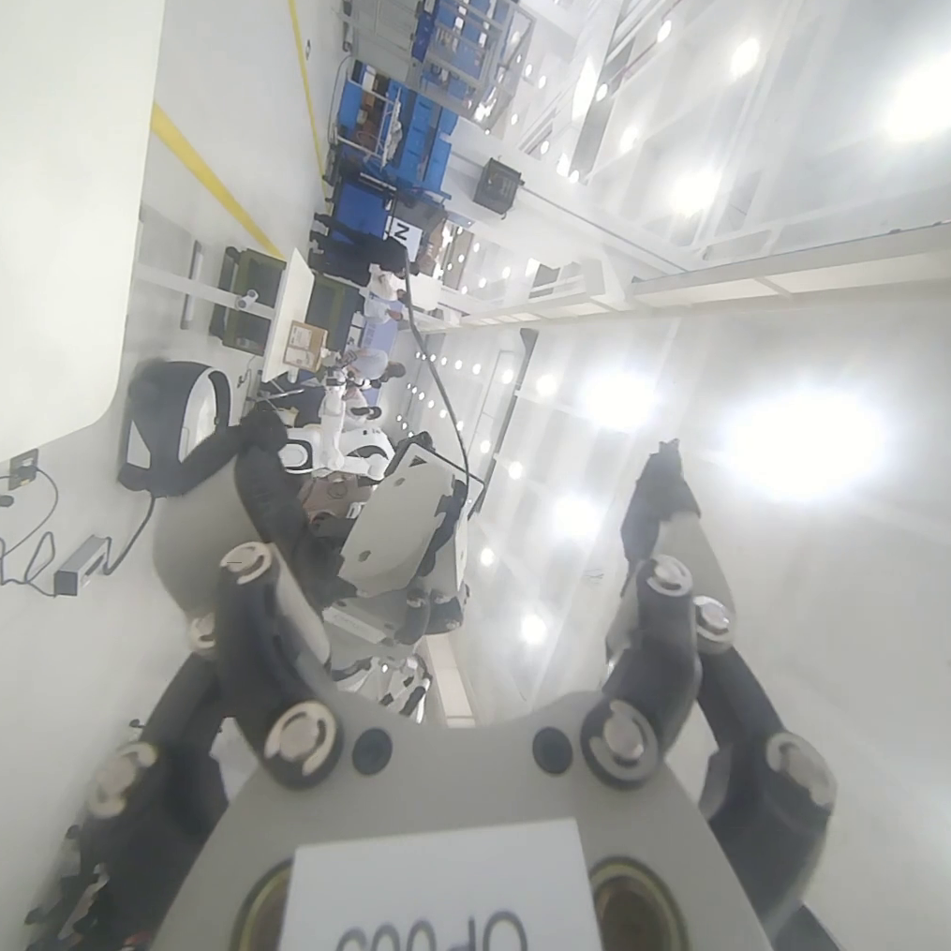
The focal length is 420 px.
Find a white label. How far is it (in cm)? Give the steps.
Location: (511, 887)
Edge pixels: (289, 885), (588, 885)
Apparent size = 588 - 289 = 299 px
Actual size: about 3.3 cm
Distance = focal length * actual size / apparent size = 420 * 3.3 / 299 = 4.6 cm
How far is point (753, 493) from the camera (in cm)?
413.7
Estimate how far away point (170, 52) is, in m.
1.718
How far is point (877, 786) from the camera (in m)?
3.146
